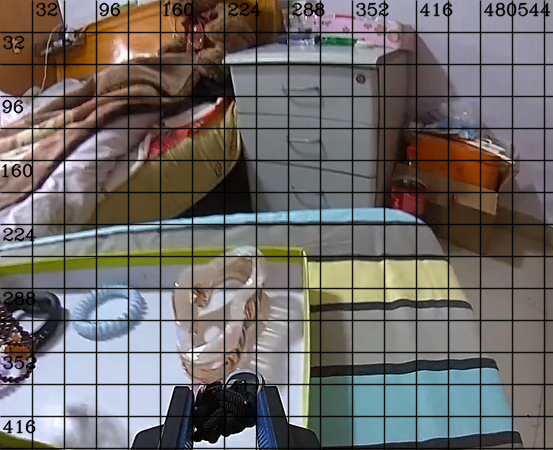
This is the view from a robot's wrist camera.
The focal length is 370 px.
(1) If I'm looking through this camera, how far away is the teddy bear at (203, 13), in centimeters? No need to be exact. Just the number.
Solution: 104
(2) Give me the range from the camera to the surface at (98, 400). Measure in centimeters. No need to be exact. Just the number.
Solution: 18
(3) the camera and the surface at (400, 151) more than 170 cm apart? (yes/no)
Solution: No
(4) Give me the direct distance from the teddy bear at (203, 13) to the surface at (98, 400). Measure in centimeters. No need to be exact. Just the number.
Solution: 117
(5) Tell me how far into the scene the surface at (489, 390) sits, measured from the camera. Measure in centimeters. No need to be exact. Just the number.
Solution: 18
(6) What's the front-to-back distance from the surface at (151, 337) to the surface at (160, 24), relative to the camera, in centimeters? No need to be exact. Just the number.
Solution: 120
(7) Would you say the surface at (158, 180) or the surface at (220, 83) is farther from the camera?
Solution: surface at (220, 83)
